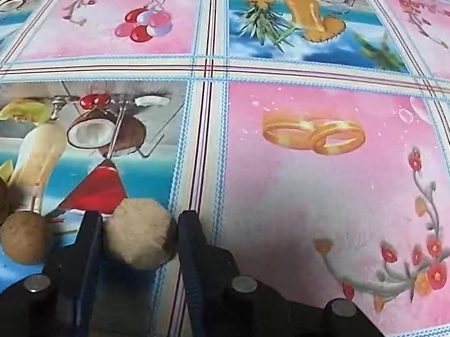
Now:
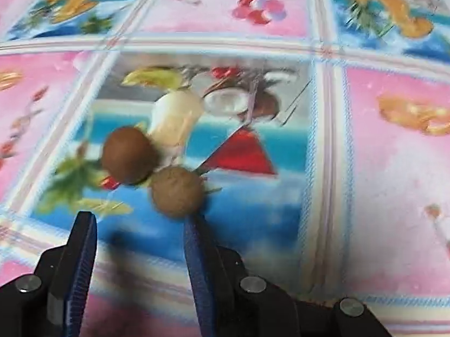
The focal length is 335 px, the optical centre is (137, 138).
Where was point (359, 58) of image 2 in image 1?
[247, 70]
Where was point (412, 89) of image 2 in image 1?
[308, 101]
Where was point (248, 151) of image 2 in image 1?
[106, 189]
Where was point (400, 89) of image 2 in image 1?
[293, 103]
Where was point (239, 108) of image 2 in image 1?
[102, 140]
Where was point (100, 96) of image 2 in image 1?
out of view
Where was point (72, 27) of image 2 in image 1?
out of view
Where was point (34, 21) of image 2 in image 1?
out of view
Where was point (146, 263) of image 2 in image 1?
hidden
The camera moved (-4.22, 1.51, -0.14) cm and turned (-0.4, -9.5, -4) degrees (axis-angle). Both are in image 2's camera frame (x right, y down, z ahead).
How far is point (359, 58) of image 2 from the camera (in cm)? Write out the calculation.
In image 1: (247, 70)
Lens distortion: too large to triangulate
Depth by eye ≈ 16.6 cm
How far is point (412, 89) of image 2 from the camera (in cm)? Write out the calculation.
In image 1: (308, 101)
Lens distortion: too large to triangulate
Depth by eye ≈ 14.1 cm
